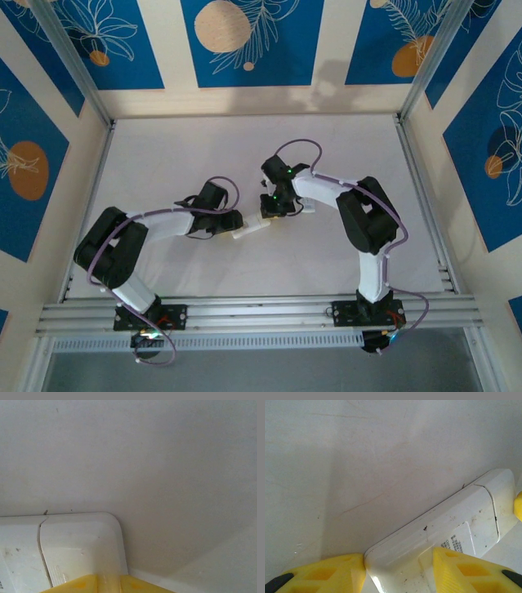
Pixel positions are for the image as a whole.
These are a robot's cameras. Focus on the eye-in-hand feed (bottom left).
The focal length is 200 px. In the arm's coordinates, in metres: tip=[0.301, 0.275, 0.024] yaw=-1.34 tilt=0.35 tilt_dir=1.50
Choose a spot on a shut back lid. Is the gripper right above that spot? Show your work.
Shut back lid: pixel (78, 542)
Going straight down, the gripper lands at: (108, 583)
Offset right in the image ≈ -0.014 m
Offset up in the image ≈ 0.019 m
Image right, in the arm's axes = (cos(yaw), sin(yaw)) = (cos(-1.34), sin(-1.34)) = (0.229, -0.973)
Image up, in the arm's axes = (-sin(yaw), cos(yaw)) = (0.973, 0.229)
Move = offset right × image right + offset up × image up = -0.014 × (0.229, -0.973) + 0.019 × (0.973, 0.229) = (0.015, 0.018) m
New position = tip + move = (0.301, 0.275) + (0.015, 0.018) = (0.316, 0.293) m
Length of the move = √(0.015² + 0.018²) = 0.023 m
Lined up (within 0.02 m)? 0.023 ≥ 0.02, so no
